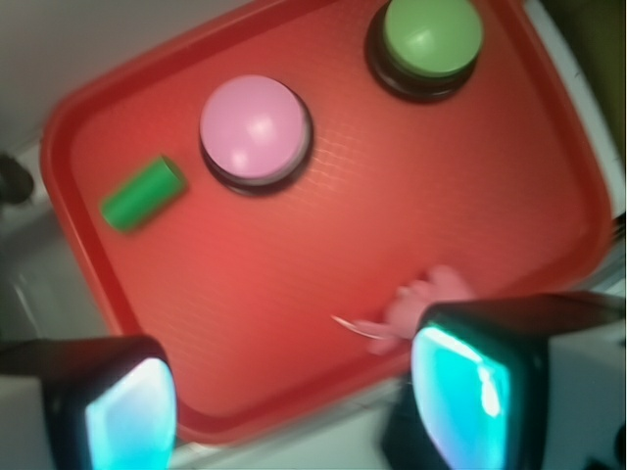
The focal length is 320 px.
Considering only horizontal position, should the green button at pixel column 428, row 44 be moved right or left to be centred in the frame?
left
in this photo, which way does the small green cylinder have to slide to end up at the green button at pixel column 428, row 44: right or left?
right
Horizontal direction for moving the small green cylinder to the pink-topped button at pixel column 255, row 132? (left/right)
right
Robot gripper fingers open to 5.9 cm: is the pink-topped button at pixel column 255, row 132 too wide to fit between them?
Yes
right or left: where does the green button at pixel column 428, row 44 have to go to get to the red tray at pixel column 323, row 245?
left
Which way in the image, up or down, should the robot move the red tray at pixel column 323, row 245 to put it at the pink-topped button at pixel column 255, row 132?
up
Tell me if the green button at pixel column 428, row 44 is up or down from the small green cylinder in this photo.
up
